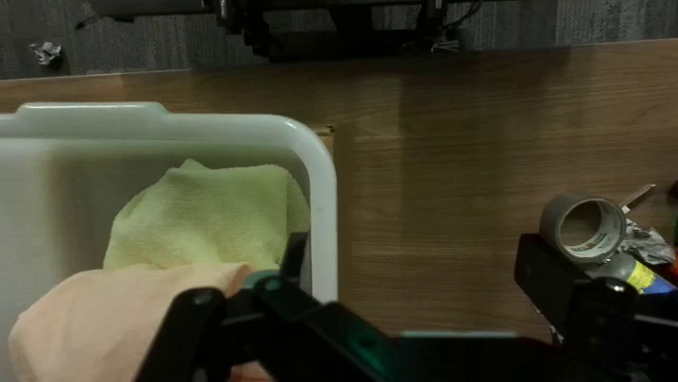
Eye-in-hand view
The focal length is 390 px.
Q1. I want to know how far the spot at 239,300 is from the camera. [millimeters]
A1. 116mm

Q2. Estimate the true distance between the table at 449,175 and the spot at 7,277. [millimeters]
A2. 481mm

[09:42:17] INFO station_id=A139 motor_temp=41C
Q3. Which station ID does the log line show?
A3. A139

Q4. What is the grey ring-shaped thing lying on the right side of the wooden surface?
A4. It is a roll of tape.

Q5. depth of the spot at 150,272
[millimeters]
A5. 245mm

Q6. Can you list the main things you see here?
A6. Bin, cloths, tape roll, wooden table, gripper

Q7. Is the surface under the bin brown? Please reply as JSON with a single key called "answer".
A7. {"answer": "yes"}

